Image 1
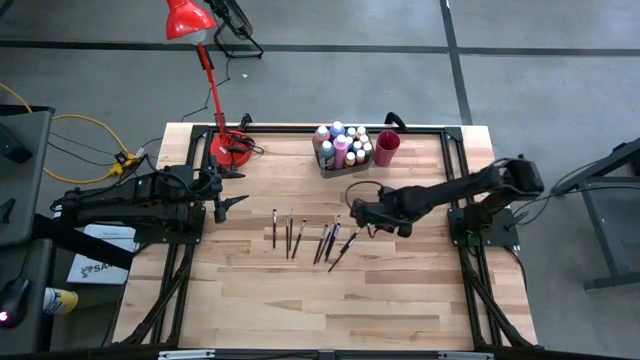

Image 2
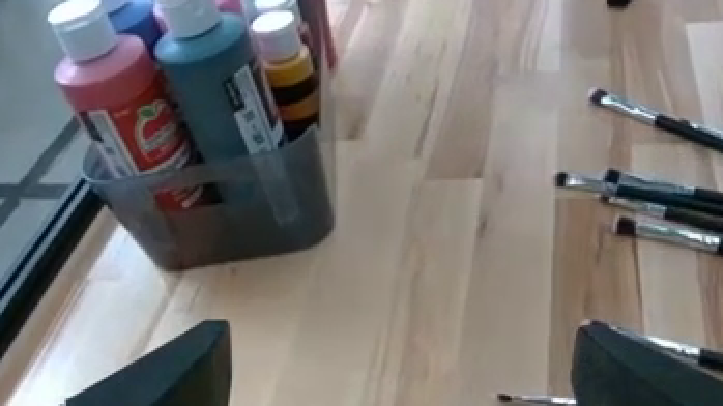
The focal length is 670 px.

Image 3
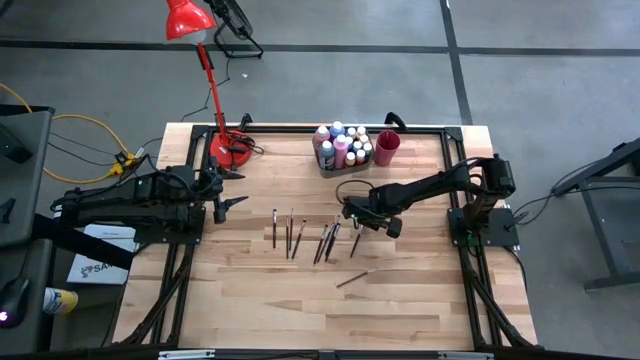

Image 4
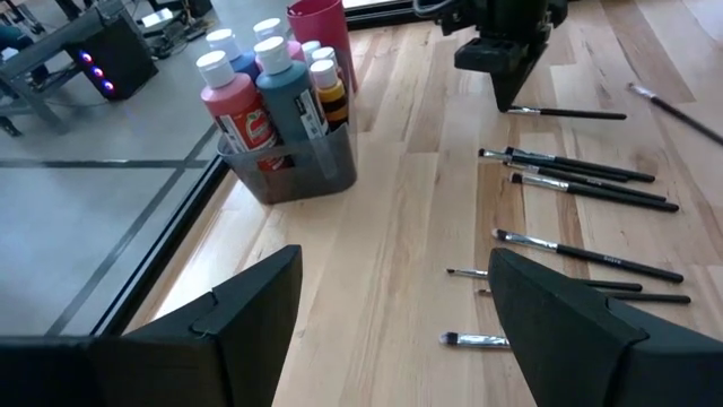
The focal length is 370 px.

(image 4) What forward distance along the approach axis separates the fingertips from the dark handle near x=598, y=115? 0.315m
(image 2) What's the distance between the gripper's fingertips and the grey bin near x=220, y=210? 0.295m
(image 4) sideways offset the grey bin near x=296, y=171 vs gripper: left by 0.082m
